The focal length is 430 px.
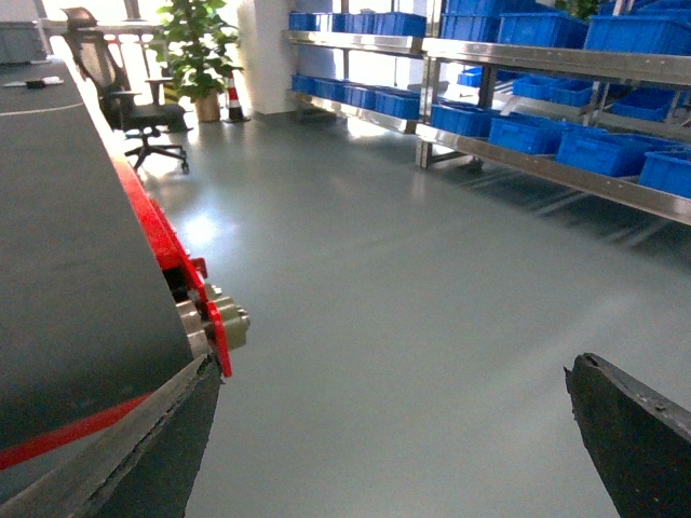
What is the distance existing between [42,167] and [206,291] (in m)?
0.65

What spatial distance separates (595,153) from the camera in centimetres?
222.0

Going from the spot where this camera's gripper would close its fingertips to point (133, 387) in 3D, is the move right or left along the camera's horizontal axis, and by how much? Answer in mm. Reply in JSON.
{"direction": "left", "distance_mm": 235}

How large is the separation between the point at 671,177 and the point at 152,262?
2232 mm

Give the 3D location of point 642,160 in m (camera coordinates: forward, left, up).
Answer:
(2.318, -1.570, 0.586)

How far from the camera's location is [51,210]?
71.4 cm

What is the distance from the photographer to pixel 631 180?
83.58 inches

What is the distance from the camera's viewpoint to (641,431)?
78 millimetres

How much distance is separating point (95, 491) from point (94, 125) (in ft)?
4.60

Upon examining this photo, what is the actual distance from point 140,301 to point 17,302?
0.14 metres

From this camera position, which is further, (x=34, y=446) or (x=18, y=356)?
(x=34, y=446)

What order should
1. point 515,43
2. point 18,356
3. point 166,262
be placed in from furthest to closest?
point 515,43 → point 166,262 → point 18,356

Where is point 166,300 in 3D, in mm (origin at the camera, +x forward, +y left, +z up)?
(498, 213, -37)

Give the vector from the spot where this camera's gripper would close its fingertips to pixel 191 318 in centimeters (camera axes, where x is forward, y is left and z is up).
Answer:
(38.5, 18.9, -3.4)

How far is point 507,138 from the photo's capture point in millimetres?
2546

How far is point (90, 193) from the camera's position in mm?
781

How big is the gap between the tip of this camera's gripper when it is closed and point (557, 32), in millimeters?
2606

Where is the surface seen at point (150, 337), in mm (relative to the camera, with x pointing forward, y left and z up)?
(454, 212, -73)

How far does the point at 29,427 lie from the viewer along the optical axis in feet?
1.32

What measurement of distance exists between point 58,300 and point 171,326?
144 mm

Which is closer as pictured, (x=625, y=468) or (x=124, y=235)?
(x=625, y=468)

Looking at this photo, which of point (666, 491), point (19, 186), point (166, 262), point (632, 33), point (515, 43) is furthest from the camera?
point (515, 43)

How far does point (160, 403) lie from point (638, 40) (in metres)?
2.49

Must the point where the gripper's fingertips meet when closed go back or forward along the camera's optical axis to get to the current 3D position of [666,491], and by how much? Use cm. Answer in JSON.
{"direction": "back", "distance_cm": 2.8}

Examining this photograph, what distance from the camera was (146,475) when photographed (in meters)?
0.07

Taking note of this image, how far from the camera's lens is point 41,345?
1.406 ft

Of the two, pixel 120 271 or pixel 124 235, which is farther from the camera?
pixel 124 235
